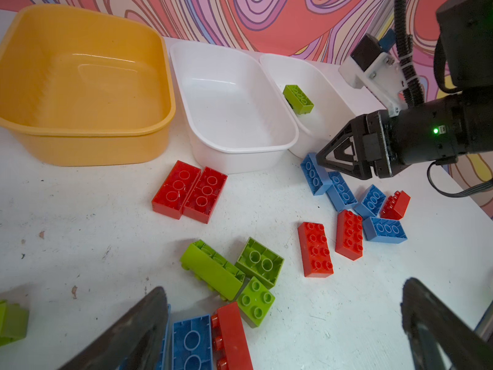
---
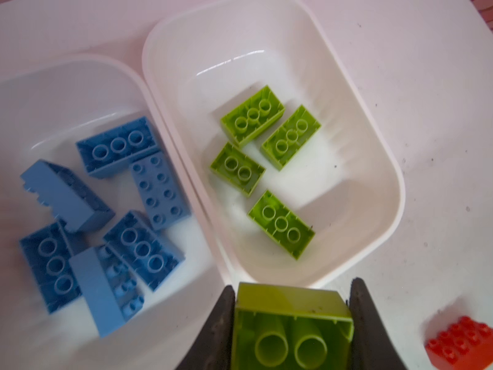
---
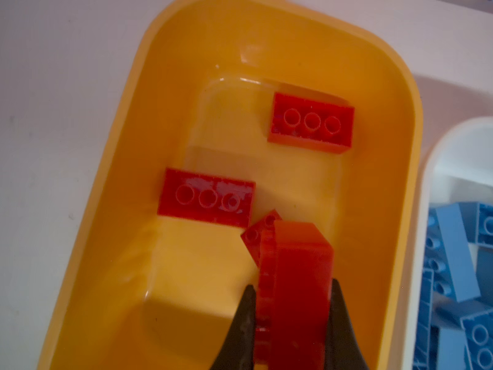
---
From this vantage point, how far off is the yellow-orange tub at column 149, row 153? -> 13.8 centimetres from the camera.
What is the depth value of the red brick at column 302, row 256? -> It's roughly 7.0 centimetres from the lens.
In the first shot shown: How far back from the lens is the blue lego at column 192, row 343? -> About 18.5 centimetres from the camera.
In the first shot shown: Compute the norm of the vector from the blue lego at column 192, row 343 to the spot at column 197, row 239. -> 9.6 centimetres or so.
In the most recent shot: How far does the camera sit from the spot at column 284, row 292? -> The depth is 7.2 centimetres.
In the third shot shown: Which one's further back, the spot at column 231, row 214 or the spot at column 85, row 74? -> The spot at column 85, row 74 is the farther one.
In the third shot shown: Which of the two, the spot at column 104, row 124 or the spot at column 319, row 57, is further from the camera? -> The spot at column 104, row 124 is more distant.
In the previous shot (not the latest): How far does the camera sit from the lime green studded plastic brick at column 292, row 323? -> The depth is 7.7 centimetres.
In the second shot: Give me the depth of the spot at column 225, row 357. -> That's 7.1 centimetres.
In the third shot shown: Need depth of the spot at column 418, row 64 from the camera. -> 18.3 centimetres from the camera.
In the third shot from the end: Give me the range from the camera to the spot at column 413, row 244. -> The spot at column 413, row 244 sits about 33.8 centimetres away.
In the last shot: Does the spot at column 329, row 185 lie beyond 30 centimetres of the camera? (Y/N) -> N
